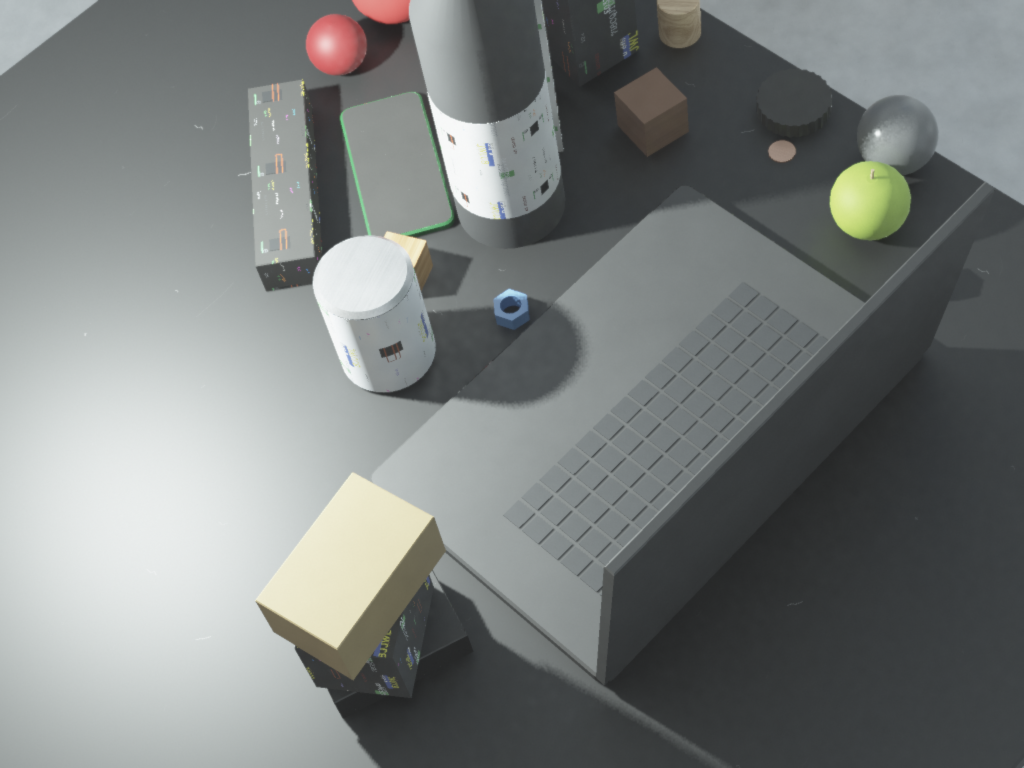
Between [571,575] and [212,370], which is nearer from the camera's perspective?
[571,575]

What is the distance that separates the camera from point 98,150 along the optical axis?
1.53 m

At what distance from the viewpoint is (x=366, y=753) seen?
1.22 meters

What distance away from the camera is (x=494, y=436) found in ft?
4.34

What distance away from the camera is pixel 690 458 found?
1293 millimetres

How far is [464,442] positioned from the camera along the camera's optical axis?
4.344 ft

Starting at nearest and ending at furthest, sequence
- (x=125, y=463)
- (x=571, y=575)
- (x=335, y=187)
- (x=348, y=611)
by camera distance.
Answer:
(x=348, y=611)
(x=571, y=575)
(x=125, y=463)
(x=335, y=187)

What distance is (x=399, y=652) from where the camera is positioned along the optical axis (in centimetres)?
116.1

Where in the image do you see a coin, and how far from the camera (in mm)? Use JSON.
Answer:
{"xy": [782, 151], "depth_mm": 1440}

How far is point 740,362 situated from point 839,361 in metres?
0.23

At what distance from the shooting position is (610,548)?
1.26 m

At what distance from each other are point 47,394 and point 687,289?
50.8 cm

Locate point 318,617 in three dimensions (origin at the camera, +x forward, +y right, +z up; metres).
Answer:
(1.112, -0.120, -0.145)

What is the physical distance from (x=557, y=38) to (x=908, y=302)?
46.2 centimetres

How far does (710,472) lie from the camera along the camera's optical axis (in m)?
1.04

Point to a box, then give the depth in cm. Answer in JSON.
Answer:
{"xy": [352, 575], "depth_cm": 112.4}

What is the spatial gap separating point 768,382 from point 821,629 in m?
0.20

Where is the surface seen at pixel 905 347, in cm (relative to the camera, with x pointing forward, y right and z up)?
(124.7, 27.4, 2.5)
